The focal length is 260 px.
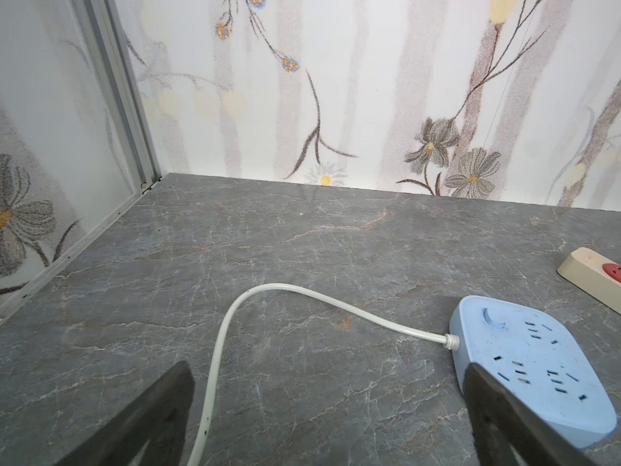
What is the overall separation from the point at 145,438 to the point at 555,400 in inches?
9.05

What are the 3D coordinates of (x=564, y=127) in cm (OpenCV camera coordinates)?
(44.2, -17.2, 41.5)

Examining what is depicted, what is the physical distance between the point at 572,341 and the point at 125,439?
287mm

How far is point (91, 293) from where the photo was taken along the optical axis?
25.4cm

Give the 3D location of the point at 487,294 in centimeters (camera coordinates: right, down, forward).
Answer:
(19.4, 6.3, 27.1)

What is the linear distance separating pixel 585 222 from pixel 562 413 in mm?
418

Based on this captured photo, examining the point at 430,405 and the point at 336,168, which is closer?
the point at 430,405

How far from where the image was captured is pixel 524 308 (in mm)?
218

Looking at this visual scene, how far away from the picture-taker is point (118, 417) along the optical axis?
7.3 centimetres

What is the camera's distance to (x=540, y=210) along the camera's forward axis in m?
0.429

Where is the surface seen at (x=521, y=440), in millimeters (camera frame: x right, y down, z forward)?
(53, 49, 62)

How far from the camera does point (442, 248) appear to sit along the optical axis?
0.331 meters

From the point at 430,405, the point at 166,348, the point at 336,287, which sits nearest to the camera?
the point at 430,405

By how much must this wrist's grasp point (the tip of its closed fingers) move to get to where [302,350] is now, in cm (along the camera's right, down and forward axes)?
(-1.4, 4.1, 12.0)

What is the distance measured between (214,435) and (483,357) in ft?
0.623

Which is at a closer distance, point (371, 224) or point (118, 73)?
point (371, 224)

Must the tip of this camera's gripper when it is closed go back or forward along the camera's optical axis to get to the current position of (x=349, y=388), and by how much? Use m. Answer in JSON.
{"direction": "forward", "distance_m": 0.098}

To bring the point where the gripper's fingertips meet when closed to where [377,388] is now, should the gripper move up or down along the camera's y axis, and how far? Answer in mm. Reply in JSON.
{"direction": "down", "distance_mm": 60}

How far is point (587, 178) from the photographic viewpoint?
1.492 feet

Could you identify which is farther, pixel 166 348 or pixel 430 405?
pixel 166 348

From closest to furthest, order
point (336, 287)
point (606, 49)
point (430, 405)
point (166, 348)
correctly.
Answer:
1. point (430, 405)
2. point (166, 348)
3. point (336, 287)
4. point (606, 49)

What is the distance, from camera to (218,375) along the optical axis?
199 mm

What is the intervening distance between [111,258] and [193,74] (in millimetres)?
273

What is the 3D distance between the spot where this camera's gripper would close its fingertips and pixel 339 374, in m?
0.119

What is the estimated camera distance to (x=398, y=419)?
178 millimetres

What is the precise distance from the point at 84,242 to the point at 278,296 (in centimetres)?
23.2

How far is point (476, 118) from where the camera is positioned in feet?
1.367
